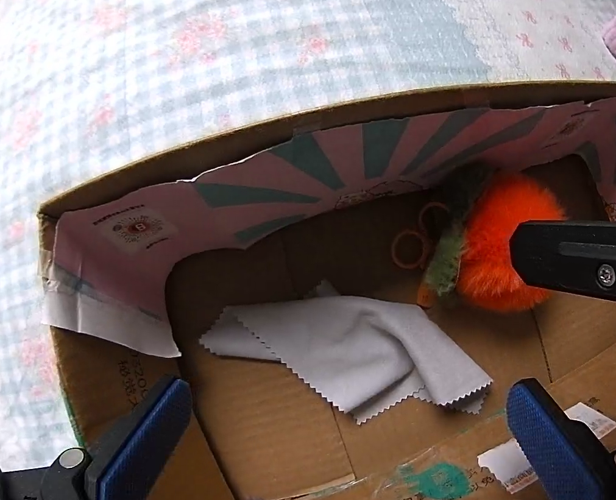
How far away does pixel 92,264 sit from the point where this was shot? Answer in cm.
14.3
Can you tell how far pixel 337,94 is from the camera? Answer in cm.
23.4
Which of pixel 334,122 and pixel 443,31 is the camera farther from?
pixel 443,31
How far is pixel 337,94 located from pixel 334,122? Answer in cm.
12.0
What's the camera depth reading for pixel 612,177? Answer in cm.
18.9
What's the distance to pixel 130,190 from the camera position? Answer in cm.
13.1
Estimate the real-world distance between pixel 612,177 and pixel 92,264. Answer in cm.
30.5
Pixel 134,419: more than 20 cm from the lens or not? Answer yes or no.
No
